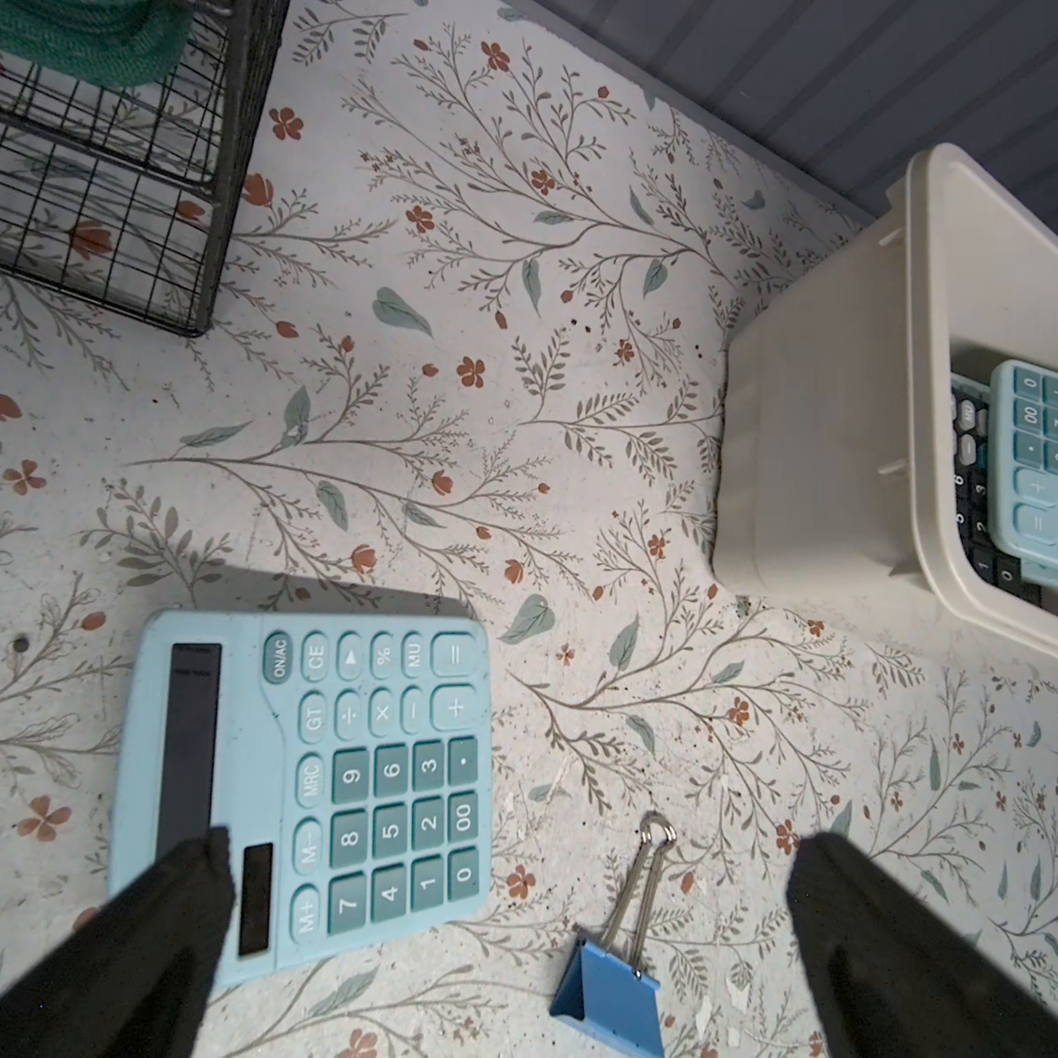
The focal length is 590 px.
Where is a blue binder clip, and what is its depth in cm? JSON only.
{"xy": [606, 994], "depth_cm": 27.0}
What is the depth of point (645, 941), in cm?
29.9
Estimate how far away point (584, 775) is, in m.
0.301
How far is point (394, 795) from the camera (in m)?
0.240
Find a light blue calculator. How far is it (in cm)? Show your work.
Location: (306, 733)
Opposite edges: (116, 798), (490, 807)
Span in the image = sqrt((490 - 116)**2 + (807 - 798)**2) = 374 px
Actual span ~ 14.3 cm
Depth = focal length * actual span / span in the image = 590 * 14.3 / 374 = 22.6 cm
